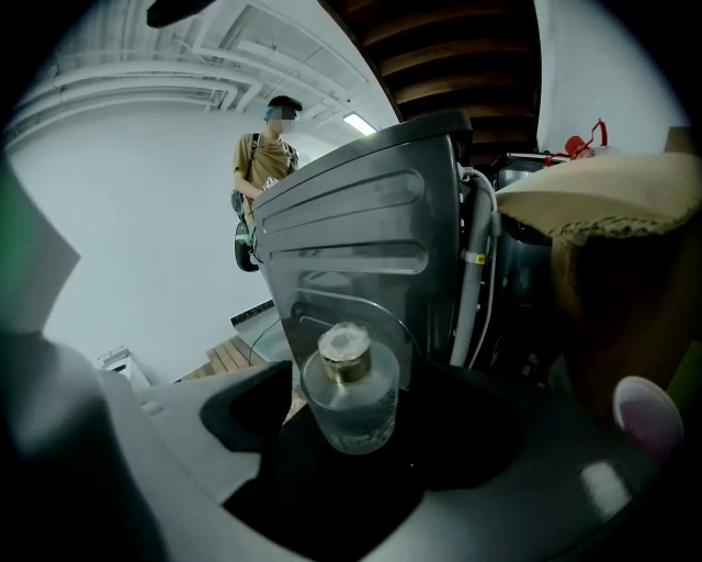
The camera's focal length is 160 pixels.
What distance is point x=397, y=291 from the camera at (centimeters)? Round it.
26 cm
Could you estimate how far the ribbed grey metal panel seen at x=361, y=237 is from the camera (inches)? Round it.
10 in
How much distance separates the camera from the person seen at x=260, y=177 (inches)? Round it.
32 in
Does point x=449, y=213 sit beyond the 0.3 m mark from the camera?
No
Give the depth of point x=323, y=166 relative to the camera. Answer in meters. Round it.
0.25 m
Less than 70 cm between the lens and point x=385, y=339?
Yes
